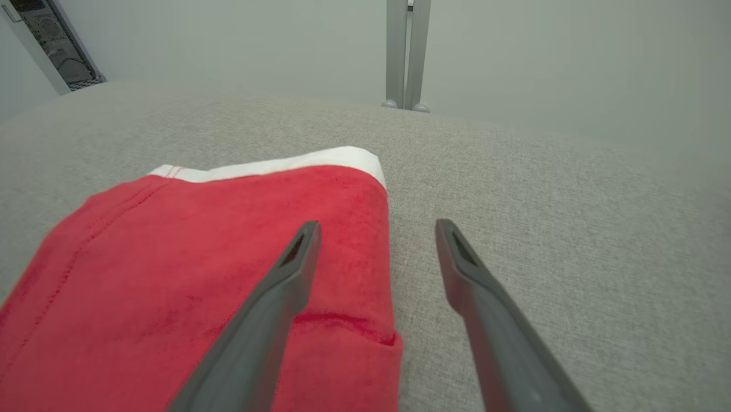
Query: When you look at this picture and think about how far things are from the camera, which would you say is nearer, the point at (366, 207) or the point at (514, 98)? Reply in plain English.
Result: Should be the point at (366, 207).
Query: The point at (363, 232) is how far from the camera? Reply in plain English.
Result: Its depth is about 130 mm.
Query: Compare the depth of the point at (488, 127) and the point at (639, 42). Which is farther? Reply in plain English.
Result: Looks like the point at (639, 42).
